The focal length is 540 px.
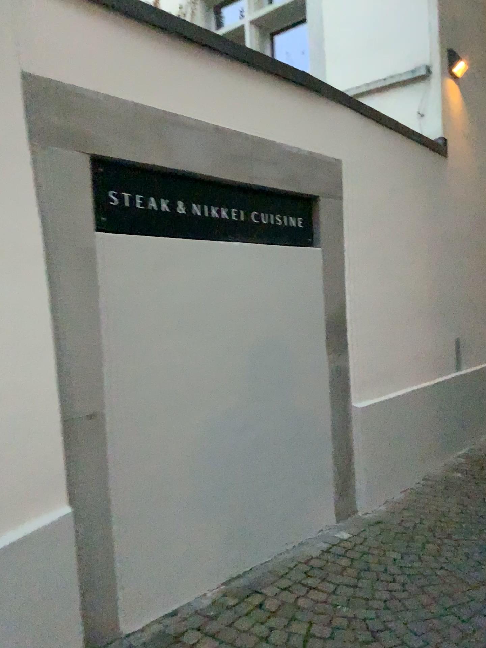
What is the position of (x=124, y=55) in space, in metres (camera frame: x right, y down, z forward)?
(-0.47, -1.04, 2.14)

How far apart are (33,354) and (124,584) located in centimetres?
102

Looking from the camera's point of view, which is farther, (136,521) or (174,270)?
(174,270)

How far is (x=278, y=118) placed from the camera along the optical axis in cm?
285

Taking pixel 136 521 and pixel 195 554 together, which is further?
pixel 195 554

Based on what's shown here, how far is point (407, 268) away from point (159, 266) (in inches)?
94.8

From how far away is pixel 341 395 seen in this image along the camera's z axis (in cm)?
321

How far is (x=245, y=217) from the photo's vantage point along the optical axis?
2.71 m

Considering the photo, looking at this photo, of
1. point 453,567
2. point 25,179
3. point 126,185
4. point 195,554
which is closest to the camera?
point 25,179

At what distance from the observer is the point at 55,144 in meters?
1.93

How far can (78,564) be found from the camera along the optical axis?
1.97 m

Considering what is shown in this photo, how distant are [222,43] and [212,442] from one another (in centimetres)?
187

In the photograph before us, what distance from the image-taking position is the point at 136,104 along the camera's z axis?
2.18 meters

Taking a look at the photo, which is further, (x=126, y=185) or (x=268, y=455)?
(x=268, y=455)

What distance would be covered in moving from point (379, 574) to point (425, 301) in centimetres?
242

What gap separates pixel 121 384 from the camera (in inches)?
83.3

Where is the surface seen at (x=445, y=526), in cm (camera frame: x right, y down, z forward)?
(114, 117, 300)

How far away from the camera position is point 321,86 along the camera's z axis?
313 cm

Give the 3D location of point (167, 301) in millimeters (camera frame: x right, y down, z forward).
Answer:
(-319, -67, 2291)

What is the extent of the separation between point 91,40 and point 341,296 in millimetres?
1915

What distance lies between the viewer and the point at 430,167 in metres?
4.50

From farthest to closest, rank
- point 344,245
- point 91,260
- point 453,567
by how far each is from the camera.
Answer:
point 344,245 > point 453,567 > point 91,260

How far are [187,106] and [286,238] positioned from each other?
0.87m
